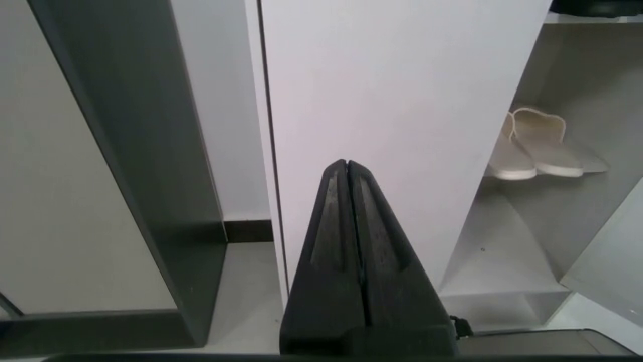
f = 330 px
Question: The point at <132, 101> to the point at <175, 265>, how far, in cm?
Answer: Somewhere around 23.7 centimetres.

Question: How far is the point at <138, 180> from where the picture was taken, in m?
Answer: I'd estimate 0.391 metres.

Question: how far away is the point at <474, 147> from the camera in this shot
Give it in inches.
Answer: 13.9 inches.

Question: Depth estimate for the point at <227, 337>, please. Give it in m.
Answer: Looks like 0.630 metres.

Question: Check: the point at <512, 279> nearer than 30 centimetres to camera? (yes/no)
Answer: No

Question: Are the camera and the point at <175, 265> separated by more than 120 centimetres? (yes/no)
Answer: No

